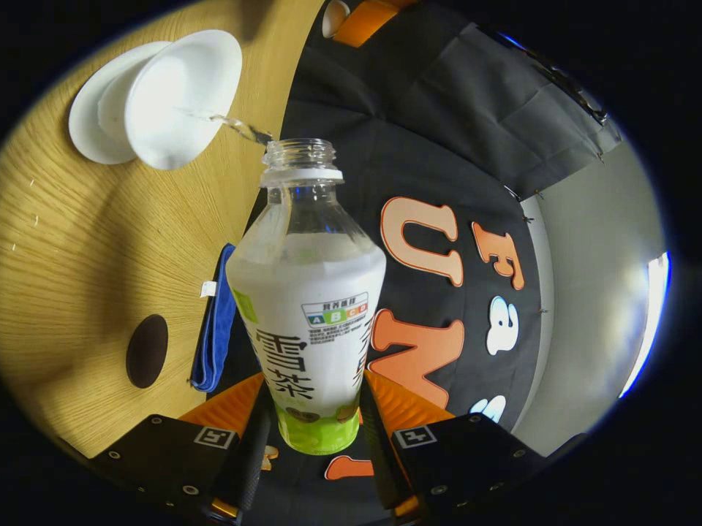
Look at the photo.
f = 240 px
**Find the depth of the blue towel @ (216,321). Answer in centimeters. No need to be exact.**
41

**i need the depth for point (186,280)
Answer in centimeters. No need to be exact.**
27

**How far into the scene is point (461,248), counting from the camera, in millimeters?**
790

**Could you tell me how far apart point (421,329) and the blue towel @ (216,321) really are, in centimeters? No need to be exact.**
51

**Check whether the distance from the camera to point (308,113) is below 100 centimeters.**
Yes.

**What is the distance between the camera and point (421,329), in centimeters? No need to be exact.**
61

